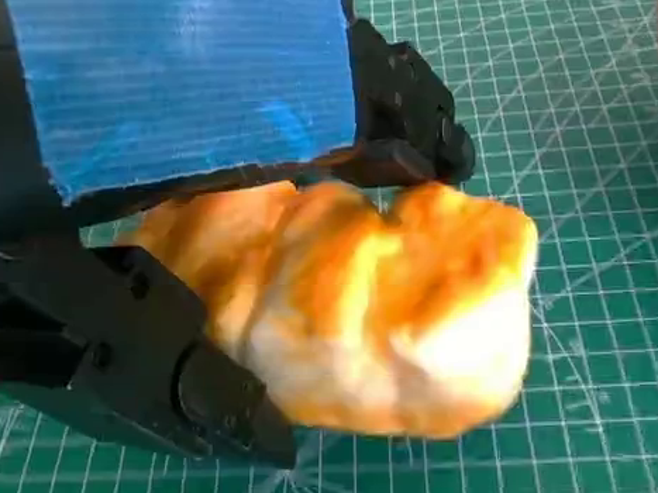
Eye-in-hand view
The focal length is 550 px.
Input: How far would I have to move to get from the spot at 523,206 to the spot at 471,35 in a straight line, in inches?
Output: Roughly 3.6 in in a straight line.
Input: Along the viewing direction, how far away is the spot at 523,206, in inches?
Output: Depth: 7.2 in.
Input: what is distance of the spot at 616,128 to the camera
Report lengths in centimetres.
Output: 19.5 cm.
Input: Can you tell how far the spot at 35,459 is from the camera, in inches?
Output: I'd estimate 6.5 in.
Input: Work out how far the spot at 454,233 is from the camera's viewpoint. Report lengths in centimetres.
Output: Somewhere near 11.2 cm.
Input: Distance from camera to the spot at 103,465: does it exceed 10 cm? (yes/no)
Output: yes
